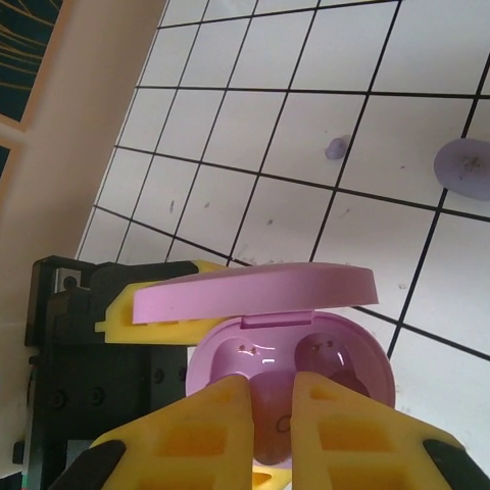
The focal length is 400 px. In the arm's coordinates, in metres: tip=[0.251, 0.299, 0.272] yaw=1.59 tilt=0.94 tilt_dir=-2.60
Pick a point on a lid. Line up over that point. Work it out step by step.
Lid: pixel (278, 288)
Spot straight below the gripper: (469, 382)
Offset right in the picture ≈ 0.014 m (as if seen from straight overhead; perspective puts the point's pixel left of the landing spot)
Offset up in the picture ≈ 0.021 m
Picture right, in the arm's axes = (cos(yaw), sin(yaw)) = (cos(1.59), sin(1.59)) = (-0.019, 1.000)
Picture up, in the arm's axes = (-sin(yaw), cos(yaw)) = (-1.000, -0.019)
Move = offset right · picture right + offset up · picture up = 0.014 · (-0.019, 1.000) + 0.021 · (-1.000, -0.019) = (-0.021, 0.014) m
Goal = tip + move = (0.251, 0.299) + (-0.021, 0.014) = (0.230, 0.313) m
Distance to move = √((-0.021)² + 0.014²) = 0.025 m
Lined up before the move (within 0.02 m)? 0.025 ≥ 0.02, so no
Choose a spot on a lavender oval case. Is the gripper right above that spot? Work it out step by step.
Lavender oval case: pixel (478, 168)
Spot straight below the gripper: (469, 382)
Offset right in the picture ≈ 0.035 m
Offset up in the picture ≈ 0.150 m
Picture right, in the arm's axes = (cos(yaw), sin(yaw)) = (cos(1.59), sin(1.59)) = (-0.019, 1.000)
Picture up, in the arm's axes = (-sin(yaw), cos(yaw)) = (-1.000, -0.019)
Move = offset right · picture right + offset up · picture up = 0.035 · (-0.019, 1.000) + 0.150 · (-1.000, -0.019) = (-0.151, 0.032) m
Goal = tip + move = (0.251, 0.299) + (-0.151, 0.032) = (0.100, 0.331) m
Distance to move = √((-0.151)² + 0.032²) = 0.154 m
Lined up (within 0.02 m)? 0.154 ≥ 0.02, so no
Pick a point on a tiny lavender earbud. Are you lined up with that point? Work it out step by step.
Tiny lavender earbud: pixel (337, 148)
Spot straight below the gripper: (469, 382)
Offset right in the picture ≈ -0.081 m
Offset up in the picture ≈ 0.219 m
Picture right, in the arm's axes = (cos(yaw), sin(yaw)) = (cos(1.59), sin(1.59)) = (-0.019, 1.000)
Picture up, in the arm's axes = (-sin(yaw), cos(yaw)) = (-1.000, -0.019)
Move = offset right · picture right + offset up · picture up = -0.081 · (-0.019, 1.000) + 0.219 · (-1.000, -0.019) = (-0.217, -0.085) m
Goal = tip + move = (0.251, 0.299) + (-0.217, -0.085) = (0.034, 0.214) m
Distance to move = √((-0.217)² + (-0.085)²) = 0.233 m
Lined up (within 0.02 m)? 0.233 ≥ 0.02, so no
